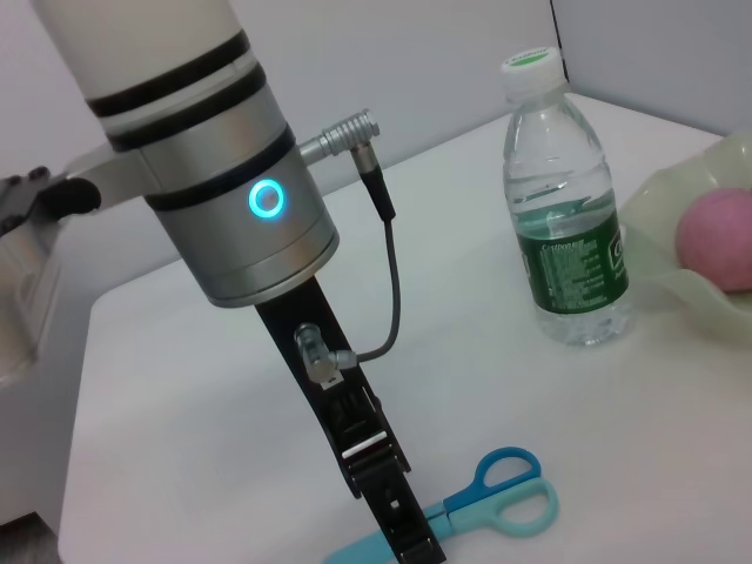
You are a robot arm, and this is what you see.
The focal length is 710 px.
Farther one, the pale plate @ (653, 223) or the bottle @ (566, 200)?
The pale plate sits farther back.
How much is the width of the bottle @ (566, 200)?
Close to 0.059 meters.
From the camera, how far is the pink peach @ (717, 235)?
0.418 meters or so.
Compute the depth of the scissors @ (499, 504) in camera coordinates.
Looks like 0.359 meters.
